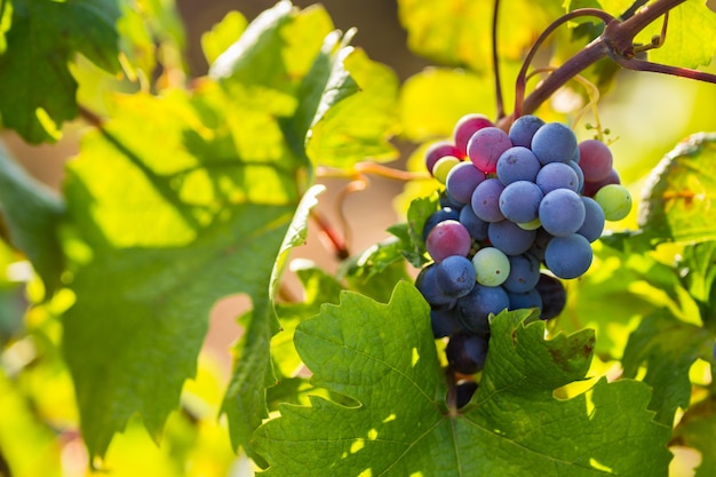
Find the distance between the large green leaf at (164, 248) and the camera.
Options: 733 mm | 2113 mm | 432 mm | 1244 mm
432 mm
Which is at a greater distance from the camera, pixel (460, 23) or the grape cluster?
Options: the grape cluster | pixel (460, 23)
pixel (460, 23)
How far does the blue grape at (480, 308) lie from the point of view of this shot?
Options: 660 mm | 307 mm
307 mm
